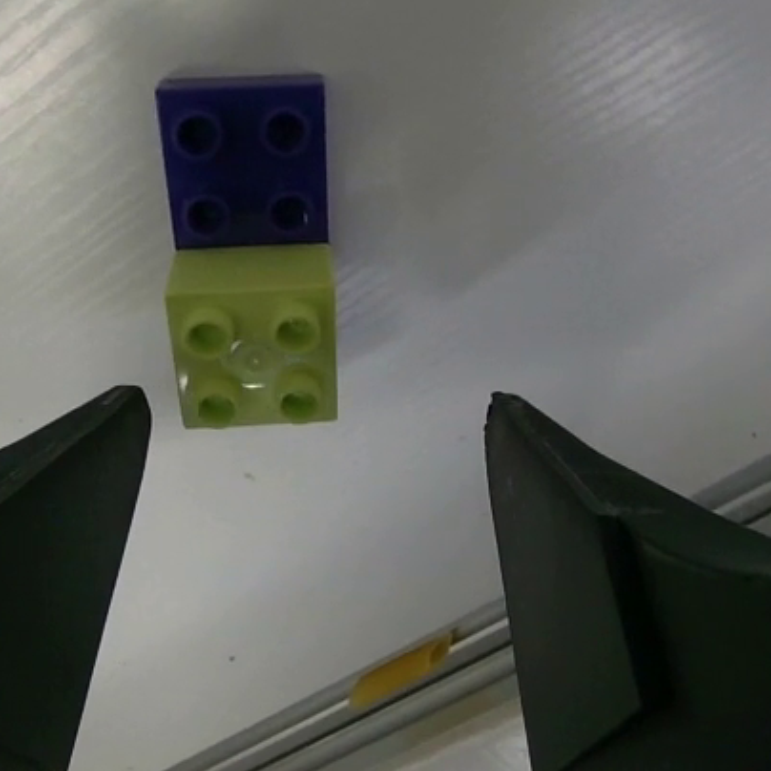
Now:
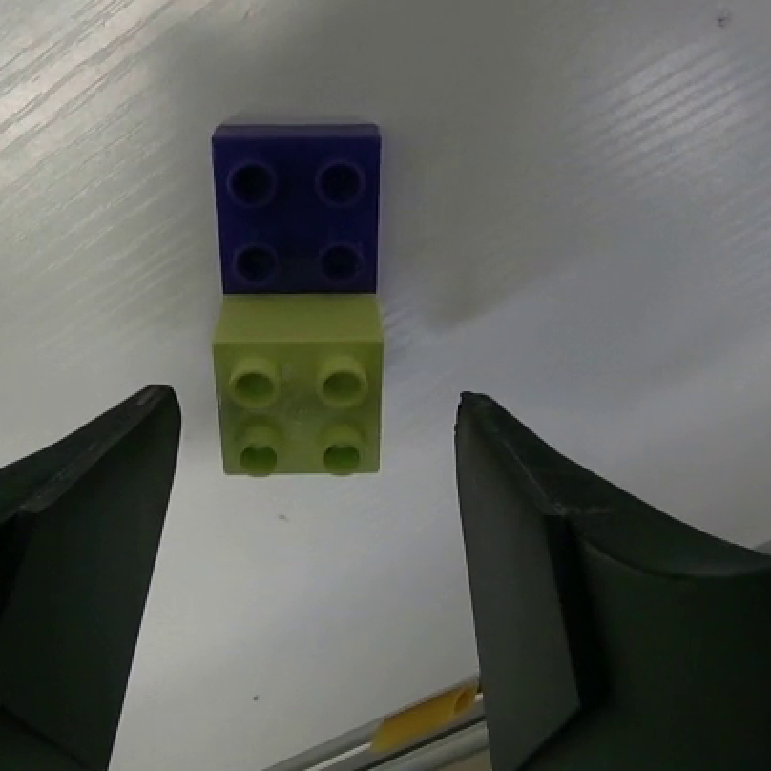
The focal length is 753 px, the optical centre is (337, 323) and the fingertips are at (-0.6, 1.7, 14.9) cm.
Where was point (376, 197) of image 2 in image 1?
[323, 146]
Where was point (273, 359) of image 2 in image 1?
[225, 309]
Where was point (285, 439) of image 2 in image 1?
[241, 389]
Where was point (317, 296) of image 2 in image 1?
[269, 247]
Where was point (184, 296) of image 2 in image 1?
[138, 255]
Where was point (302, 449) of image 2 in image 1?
[259, 398]
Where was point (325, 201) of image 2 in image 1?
[271, 150]
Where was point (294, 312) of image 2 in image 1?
[246, 262]
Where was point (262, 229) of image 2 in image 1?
[210, 181]
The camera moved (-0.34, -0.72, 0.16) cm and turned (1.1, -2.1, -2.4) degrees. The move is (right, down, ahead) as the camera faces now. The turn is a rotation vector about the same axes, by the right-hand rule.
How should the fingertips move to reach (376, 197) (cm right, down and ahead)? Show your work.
Same point in image 1: (323, 146)
Lens distortion: small
Corrected for the turn = (323, 146) rotated by (-1.1, 2.1, 2.4) degrees = (358, 161)
Shift in y = 161 − 197 = -36 px
Pixels from centre = 161 − 323 = -162 px
Depth = (focal length × move down − pixels from centre × move ahead) / shift = (753 × (-0.72) − (-162) × 0.16) / (-36) = (-542.16 − (-25.92)) / (-36) = -516.24 / (-36) = 14.3 cm
Right of the camera = (x − centre x) × depth / focal length = (376 − 337) × 14.3 / 753 = 0.7 cm
Down from the camera = (y − centre y) × depth / focal length = (197 − 323) × 14.3 / 753 = -2.4 cm
From the fingertips = (right, down, depth) − fingertips = (0.7, -2.4, 14.3) − (-0.6, 1.7, 14.9) = (1.3, -4.1, -0.6) cm
Is that point where the fingertips would close? no
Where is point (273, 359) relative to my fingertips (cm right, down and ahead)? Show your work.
Same point in image 1: (225, 309)
Lens distortion: small
Corrected for the turn = (225, 309) rotated by (-1.1, 2.1, 2.4) degrees = (253, 319)
Shift in y = 319 − 359 = -40 px
Pixels from centre = 319 − 323 = -4 px
Depth = (focal length × move down − pixels from centre × move ahead) / shift = (753 × (-0.72) − (-4) × 0.16) / (-40) = (-542.16 − (-0.64)) / (-40) = -541.52 / (-40) = 13.5 cm
Right of the camera = (x − centre x) × depth / focal length = (273 − 337) × 13.5 / 753 = -1.1 cm
Down from the camera = (y − centre y) × depth / focal length = (359 − 323) × 13.5 / 753 = 0.6 cm
From the fingertips = (right, down, depth) − fingertips = (-1.1, 0.6, 13.5) − (-0.6, 1.7, 14.9) = (-0.5, -1.1, -1.4) cm
Is that point where the fingertips would close? maybe
